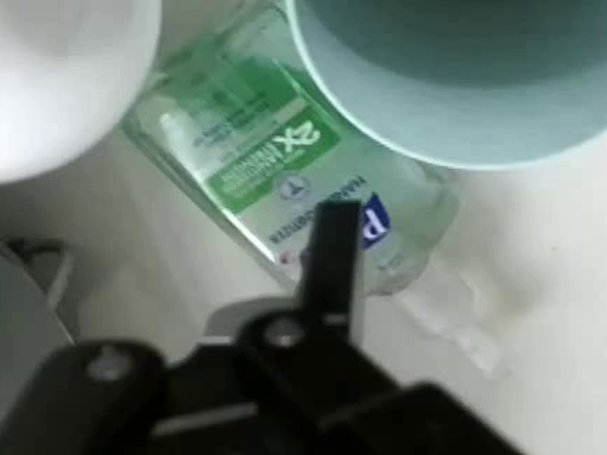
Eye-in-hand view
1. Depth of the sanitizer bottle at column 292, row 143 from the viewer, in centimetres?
roughly 32.8 cm
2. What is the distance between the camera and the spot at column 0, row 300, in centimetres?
roughly 33.5 cm
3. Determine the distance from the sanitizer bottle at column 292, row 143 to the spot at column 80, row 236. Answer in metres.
roughly 0.106 m
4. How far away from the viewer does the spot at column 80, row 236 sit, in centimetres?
roughly 39.3 cm
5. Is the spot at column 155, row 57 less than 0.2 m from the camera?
nope
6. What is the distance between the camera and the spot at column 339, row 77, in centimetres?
roughly 21.6 cm
